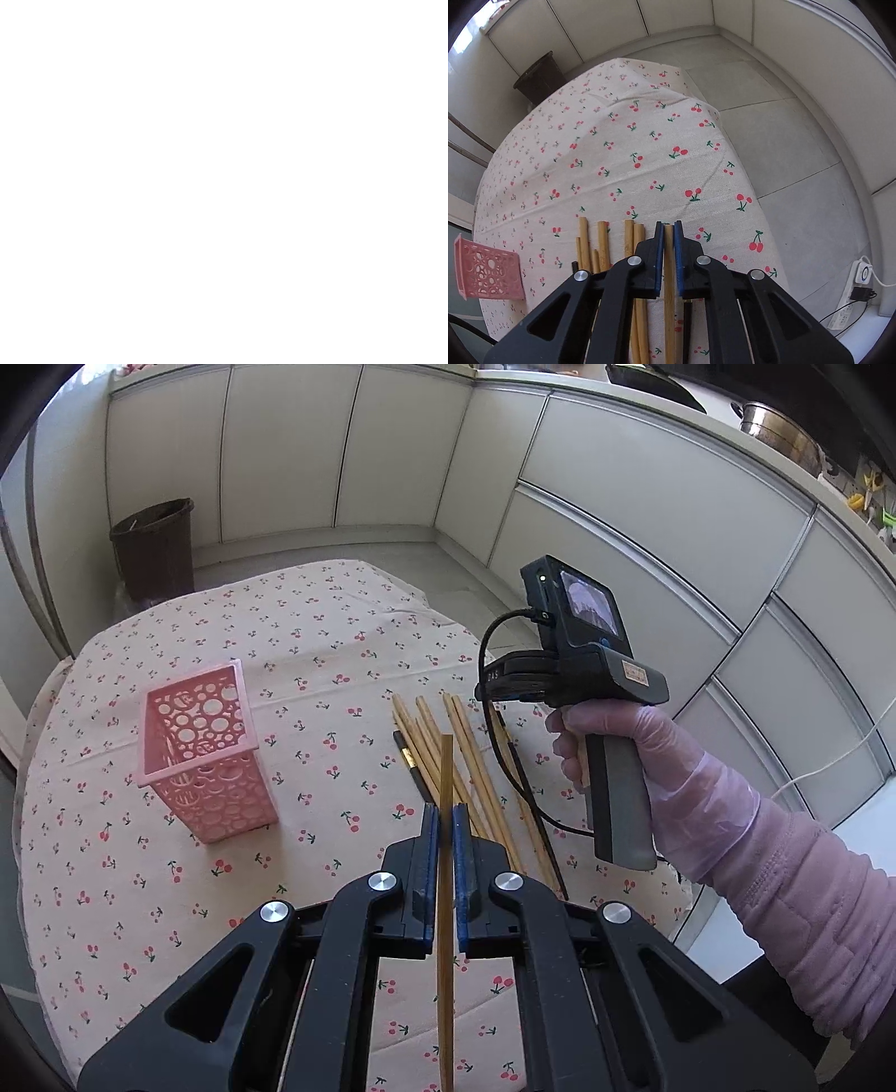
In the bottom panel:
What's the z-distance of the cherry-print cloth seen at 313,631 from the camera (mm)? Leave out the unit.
365
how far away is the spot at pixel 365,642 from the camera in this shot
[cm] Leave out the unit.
37.2
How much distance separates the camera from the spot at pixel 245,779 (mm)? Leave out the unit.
178
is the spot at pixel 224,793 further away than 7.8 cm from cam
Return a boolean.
True
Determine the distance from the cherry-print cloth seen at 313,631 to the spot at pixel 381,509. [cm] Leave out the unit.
96.8
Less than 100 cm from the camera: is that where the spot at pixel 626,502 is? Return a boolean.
True
